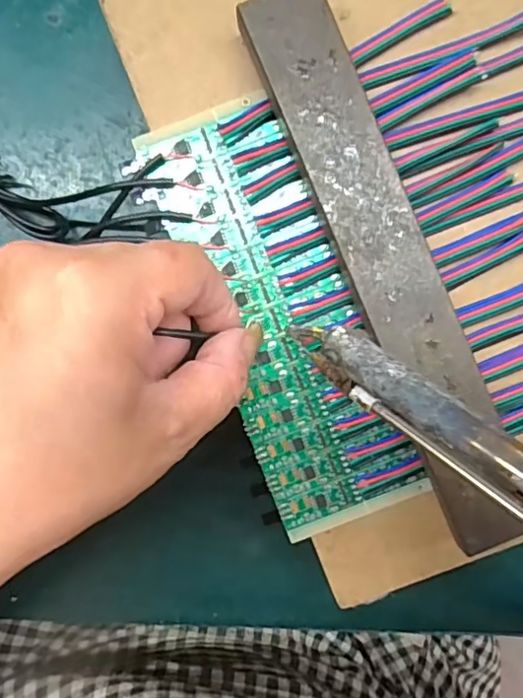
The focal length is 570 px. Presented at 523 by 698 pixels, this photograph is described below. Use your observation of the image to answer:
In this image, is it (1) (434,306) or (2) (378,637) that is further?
(2) (378,637)

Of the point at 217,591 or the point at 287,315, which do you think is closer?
the point at 287,315

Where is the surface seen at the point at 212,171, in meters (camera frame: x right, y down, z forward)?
(-0.019, -0.067, 0.219)

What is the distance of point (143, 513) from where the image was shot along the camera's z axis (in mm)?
269

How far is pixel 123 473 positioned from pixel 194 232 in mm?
99

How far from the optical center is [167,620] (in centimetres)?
26.7

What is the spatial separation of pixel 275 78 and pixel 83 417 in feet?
0.435

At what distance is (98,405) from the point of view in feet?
0.498

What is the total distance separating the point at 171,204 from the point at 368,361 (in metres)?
0.100

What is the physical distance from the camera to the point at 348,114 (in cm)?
20.0

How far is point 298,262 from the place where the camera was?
0.221m

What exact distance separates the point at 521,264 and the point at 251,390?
4.50 inches

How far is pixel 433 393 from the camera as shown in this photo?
162 mm

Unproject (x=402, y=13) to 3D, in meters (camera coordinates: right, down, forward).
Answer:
(0.053, -0.126, 0.217)

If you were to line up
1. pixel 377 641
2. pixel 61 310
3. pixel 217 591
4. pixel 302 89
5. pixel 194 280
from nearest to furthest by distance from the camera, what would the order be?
pixel 61 310
pixel 194 280
pixel 302 89
pixel 217 591
pixel 377 641

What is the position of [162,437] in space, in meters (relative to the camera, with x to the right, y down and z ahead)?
(-0.029, 0.026, 0.170)

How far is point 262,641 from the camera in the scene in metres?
0.304

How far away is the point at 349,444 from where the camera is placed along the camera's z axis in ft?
0.733

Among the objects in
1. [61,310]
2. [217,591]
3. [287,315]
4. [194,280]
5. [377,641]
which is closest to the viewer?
[61,310]

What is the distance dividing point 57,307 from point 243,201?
9.7 cm

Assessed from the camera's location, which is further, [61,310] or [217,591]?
[217,591]

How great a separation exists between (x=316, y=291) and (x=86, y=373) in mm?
103

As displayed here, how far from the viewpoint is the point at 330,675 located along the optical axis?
0.968 feet
